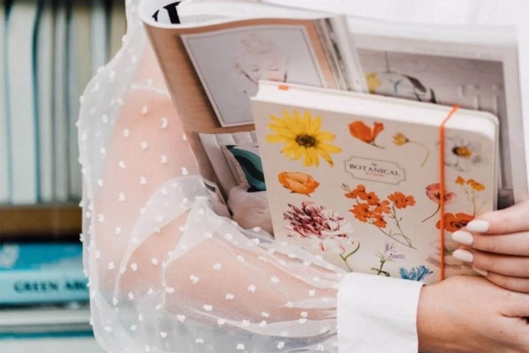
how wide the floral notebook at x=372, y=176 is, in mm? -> 154
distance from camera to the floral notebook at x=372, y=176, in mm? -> 733
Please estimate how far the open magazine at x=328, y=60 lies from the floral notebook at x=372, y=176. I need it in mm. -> 84
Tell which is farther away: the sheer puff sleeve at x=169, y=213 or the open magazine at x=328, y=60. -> sheer puff sleeve
